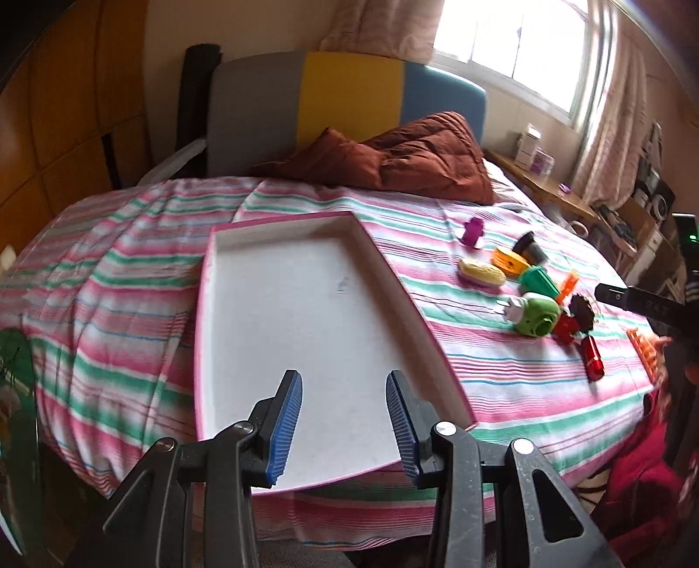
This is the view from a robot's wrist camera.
<question>In this picture, how far from the camera is pixel 192,375 in inches? Number only.</question>
<answer>7.8</answer>
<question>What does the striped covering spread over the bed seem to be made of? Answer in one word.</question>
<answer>Fabric</answer>
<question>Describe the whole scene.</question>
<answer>A bed with a striped pink, green and white cover fills most of a room, with a bunched-up brown quilted item near the headboard and a bright window at the upper right. A large, empty-looking white tray with a pink rim lies on the bed, and a group of small colorful objects sits to its right. Black gripper fingers with blue pads reach in from the bottom, and another dark device shows at the right edge.</answer>
<question>need distance the dark cylinder seen at 530,247 to the shallow rectangular tray seen at 437,350
(in inches) Number only.</question>
<answer>12.5</answer>
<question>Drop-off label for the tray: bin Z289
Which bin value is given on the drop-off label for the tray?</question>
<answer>The drop-off label gives bin Z289.</answer>
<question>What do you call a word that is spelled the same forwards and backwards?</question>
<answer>A word spelled the same forwards and backwards is called a palindrome.</answer>
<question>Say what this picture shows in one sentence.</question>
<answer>A robot gripper's view of a bed holding a large white tray and a scattering of small colorful items beside it.</answer>
<question>What distance is pixel 262,120 from the camera at in inches? Number only.</question>
<answer>31.5</answer>
<question>Do you think the spot seen at 509,260 or the shallow rectangular tray seen at 437,350 is closer to the camera?</question>
<answer>shallow rectangular tray</answer>
